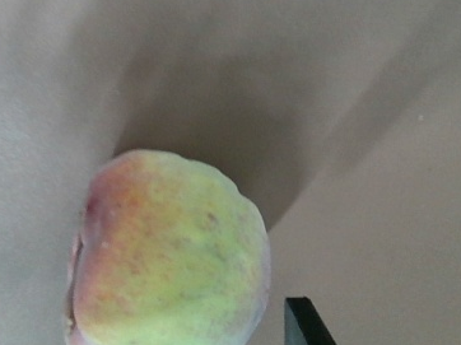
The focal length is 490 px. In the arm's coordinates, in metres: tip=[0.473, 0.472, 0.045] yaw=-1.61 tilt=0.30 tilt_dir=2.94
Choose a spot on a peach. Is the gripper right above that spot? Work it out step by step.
Peach: pixel (167, 267)
Where the gripper would land: (140, 307)
Gap right in the image ≈ 0.011 m
Gap up in the image ≈ 0.029 m
Image right, in the arm's axes = (cos(yaw), sin(yaw)) = (cos(-1.61), sin(-1.61)) = (-0.039, -0.999)
Image up, in the arm's axes = (-sin(yaw), cos(yaw)) = (0.999, -0.039)
Move = gap right * image right + gap up * image up = 0.011 * (-0.039, -0.999) + 0.029 * (0.999, -0.039) = (0.029, -0.012) m
Target = tip + move = (0.473, 0.472) + (0.029, -0.012) = (0.502, 0.460) m
Length of the move = sqrt(0.029^2 + (-0.012)^2) = 0.031 m
Lined up (within 0.02 m)? 0.031 >= 0.02, so no
